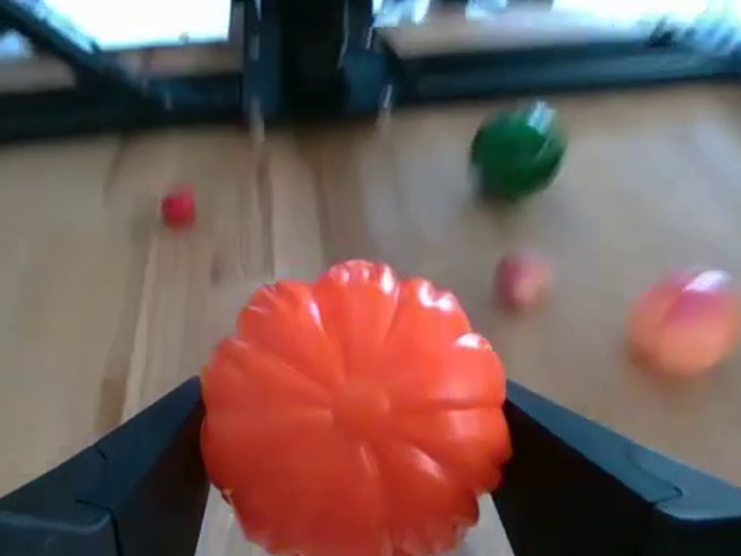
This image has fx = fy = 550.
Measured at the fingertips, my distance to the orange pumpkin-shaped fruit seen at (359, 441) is 0.028 m.
